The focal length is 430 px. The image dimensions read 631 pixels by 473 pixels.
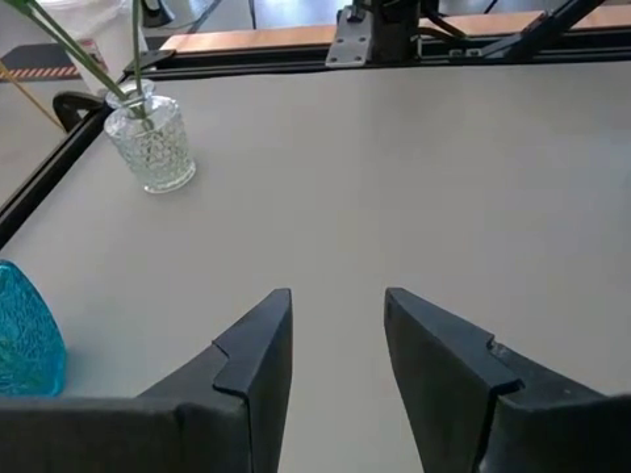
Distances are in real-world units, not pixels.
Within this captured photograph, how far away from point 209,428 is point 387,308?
2.64 inches

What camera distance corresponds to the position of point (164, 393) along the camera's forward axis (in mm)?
57

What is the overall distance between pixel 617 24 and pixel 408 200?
0.38 m

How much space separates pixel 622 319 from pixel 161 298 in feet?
1.08

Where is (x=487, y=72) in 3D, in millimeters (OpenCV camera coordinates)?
(194, -186, 491)

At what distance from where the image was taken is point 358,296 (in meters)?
0.32

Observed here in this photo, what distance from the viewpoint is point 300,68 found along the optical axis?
0.55 m

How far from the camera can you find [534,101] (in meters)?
0.45

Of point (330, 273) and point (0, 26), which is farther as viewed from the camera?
point (0, 26)

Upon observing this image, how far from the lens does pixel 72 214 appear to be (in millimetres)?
425

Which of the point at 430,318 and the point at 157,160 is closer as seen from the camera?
the point at 430,318

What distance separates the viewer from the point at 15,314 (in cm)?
25.2

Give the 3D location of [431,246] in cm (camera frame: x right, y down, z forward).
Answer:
(9.1, 0.8, 34.0)

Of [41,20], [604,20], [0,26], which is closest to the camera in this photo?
[41,20]

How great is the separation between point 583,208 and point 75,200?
18.80 inches

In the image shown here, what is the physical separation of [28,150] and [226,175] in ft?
7.53

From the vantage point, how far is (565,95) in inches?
17.60

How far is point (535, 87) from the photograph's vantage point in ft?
1.52

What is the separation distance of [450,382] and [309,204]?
0.32m

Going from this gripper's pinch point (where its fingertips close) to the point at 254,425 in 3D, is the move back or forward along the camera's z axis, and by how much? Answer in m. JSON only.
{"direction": "back", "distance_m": 0.046}

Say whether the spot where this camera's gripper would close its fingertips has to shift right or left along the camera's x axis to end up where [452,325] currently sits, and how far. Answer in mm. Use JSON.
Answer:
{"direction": "right", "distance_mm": 21}

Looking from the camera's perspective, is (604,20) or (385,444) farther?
(604,20)

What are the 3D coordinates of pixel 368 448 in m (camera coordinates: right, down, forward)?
(0.031, 0.123, 0.246)

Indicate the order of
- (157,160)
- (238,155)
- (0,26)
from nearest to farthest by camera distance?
(157,160) → (238,155) → (0,26)

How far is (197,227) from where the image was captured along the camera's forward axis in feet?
1.27

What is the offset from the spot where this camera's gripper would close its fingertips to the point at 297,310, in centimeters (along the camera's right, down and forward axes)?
(-1.9, 3.5, 20.6)

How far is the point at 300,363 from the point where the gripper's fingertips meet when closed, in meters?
0.19
